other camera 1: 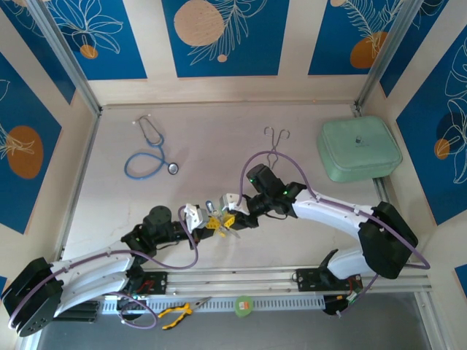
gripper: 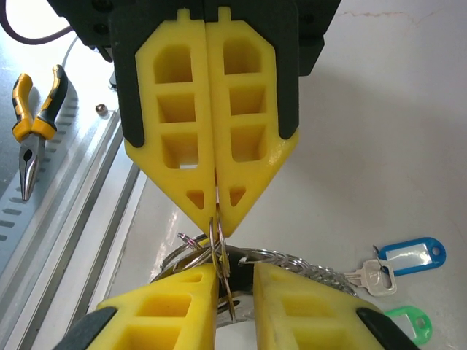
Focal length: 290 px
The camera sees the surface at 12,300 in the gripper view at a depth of 21.3 centimeters.
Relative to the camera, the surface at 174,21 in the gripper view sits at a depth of 8.0 centimeters.
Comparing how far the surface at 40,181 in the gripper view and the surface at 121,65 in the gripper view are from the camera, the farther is the surface at 40,181 in the gripper view.
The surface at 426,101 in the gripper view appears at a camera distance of 27.2 centimeters.
